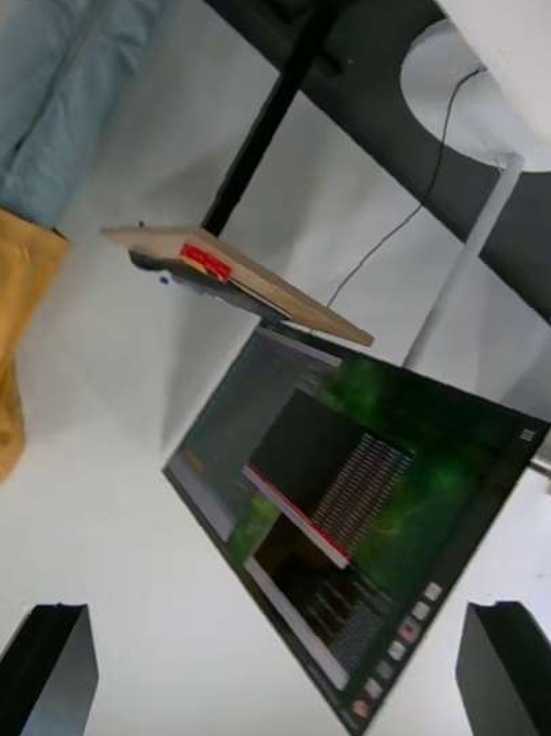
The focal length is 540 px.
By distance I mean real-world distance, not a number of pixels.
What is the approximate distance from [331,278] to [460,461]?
1.114 m

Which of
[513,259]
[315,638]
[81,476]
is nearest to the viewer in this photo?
[315,638]

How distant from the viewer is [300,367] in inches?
58.06

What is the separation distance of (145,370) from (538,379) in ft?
5.858

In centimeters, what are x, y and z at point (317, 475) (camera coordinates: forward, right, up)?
(120.6, 9.4, -23.8)

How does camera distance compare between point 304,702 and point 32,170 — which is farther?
point 304,702

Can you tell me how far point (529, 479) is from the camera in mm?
2577

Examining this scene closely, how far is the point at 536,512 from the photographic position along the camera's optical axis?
2.659 m

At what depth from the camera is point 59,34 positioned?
4.040 feet

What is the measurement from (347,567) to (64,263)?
3.667 ft

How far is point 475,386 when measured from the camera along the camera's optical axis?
2.294 metres

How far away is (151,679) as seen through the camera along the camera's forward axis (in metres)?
1.846

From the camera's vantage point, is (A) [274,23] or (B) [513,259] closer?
(A) [274,23]

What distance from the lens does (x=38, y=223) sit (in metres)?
1.358

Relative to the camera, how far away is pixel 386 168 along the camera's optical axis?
6.599 ft

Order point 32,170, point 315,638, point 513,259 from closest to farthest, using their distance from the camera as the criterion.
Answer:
point 315,638 < point 32,170 < point 513,259

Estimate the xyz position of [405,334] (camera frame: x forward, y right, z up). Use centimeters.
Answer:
(212.9, 51.1, 13.3)

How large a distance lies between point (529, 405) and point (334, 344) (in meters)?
1.472

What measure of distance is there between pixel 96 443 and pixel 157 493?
265mm

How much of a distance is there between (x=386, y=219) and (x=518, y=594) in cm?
203.8

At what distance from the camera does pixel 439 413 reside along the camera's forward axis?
3.497 ft

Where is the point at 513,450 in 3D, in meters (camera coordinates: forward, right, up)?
(0.918, 0.402, -0.140)
